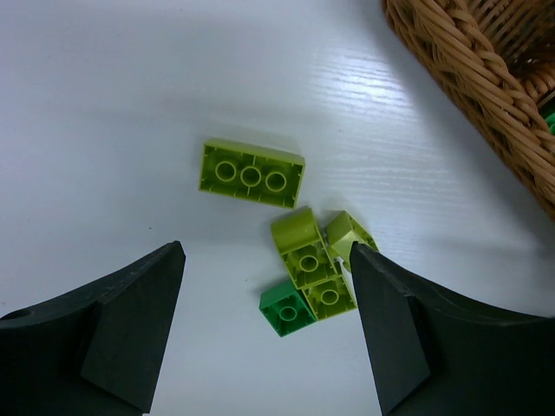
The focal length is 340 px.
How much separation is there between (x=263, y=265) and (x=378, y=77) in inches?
6.04

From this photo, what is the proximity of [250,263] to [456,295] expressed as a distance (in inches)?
7.36

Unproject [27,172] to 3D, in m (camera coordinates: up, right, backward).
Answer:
(0.025, -0.179, -0.238)

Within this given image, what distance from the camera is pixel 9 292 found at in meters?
0.275

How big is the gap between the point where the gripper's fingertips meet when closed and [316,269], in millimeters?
100

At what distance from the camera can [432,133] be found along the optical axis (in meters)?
0.220

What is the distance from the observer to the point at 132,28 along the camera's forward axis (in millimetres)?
203

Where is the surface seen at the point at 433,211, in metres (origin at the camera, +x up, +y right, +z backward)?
(-0.002, 0.108, -0.240)

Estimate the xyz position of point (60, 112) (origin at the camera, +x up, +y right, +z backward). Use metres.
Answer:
(0.064, -0.146, -0.222)

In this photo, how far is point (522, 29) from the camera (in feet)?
0.631

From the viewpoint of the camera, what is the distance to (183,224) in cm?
24.9

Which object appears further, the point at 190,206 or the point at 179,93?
the point at 190,206

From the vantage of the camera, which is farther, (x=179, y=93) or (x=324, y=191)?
(x=324, y=191)

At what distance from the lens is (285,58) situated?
20.7 centimetres

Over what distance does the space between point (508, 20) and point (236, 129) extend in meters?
0.171

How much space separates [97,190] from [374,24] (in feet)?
0.700

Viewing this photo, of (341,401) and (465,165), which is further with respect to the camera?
(341,401)

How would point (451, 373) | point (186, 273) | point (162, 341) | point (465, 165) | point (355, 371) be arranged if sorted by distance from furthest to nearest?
point (355, 371) > point (186, 273) > point (465, 165) > point (162, 341) > point (451, 373)

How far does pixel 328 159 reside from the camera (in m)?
0.229

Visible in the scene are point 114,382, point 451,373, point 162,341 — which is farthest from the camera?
point 162,341

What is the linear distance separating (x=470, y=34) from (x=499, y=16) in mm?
67

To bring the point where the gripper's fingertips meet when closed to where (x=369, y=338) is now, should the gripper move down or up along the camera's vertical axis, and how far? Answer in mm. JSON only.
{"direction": "down", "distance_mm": 29}

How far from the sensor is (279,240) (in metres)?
0.231

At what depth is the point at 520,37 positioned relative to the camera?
0.193 m

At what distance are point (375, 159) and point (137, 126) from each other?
16.1cm

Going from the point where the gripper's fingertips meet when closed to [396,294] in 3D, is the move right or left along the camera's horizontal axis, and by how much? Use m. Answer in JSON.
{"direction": "right", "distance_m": 0.038}

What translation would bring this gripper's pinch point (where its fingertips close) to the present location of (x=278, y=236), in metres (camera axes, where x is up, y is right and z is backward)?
(0.000, 0.005, -0.082)
